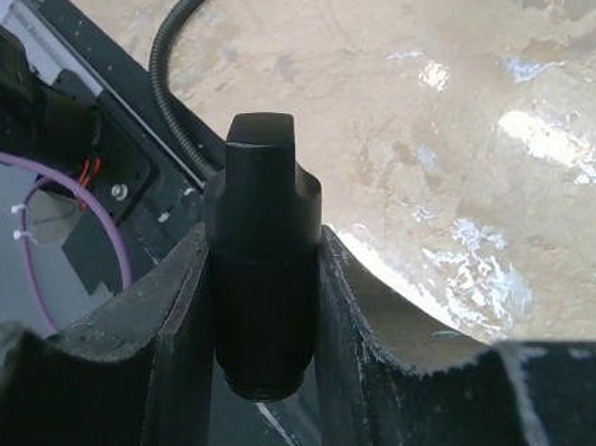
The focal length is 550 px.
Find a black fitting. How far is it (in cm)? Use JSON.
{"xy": [263, 203], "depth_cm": 10.9}
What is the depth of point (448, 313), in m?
0.28
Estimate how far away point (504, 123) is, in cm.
29.5
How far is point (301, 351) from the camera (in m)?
0.13
